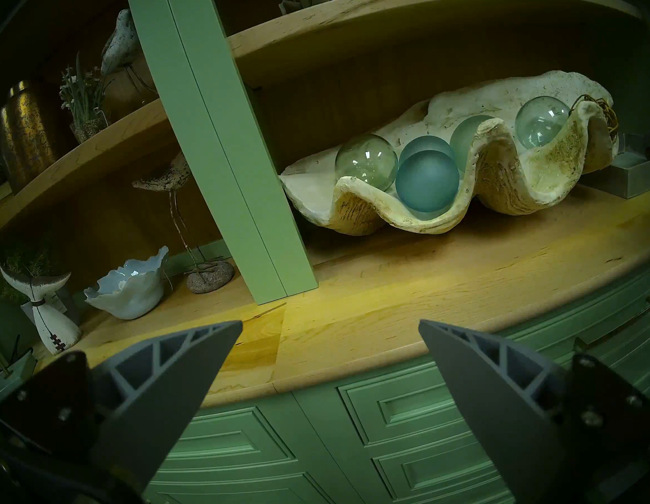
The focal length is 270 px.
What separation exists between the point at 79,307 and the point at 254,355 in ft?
2.680

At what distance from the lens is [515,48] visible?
52.1cm

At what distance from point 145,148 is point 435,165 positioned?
0.520 metres

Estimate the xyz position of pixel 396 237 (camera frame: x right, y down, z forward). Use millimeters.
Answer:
(130, -25, 483)

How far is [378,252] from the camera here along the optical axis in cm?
45.9

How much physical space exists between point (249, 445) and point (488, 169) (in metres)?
0.456

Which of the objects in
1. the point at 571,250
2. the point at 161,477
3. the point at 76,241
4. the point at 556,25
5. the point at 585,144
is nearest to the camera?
the point at 585,144

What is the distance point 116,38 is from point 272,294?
478mm

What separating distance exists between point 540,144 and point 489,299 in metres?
0.276

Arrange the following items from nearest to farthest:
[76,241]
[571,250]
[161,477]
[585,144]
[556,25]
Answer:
[585,144] → [571,250] → [161,477] → [556,25] → [76,241]

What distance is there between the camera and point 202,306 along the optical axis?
485 millimetres

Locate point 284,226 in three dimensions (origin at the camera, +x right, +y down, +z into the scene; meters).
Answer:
(-0.056, -0.034, 0.372)

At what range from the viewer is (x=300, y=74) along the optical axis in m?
0.536

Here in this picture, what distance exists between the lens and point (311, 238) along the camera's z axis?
0.608m

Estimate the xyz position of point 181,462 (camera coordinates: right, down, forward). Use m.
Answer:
(-0.216, 0.316, 0.351)

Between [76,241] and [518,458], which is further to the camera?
[76,241]

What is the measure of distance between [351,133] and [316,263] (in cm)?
31.6

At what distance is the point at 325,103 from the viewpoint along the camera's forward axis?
1.874 feet

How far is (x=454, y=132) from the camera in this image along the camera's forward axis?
17.39 inches

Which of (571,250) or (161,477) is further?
(161,477)

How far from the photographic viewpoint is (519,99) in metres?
0.433

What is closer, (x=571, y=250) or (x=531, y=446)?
(x=531, y=446)

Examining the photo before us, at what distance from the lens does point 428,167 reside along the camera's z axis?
354 millimetres
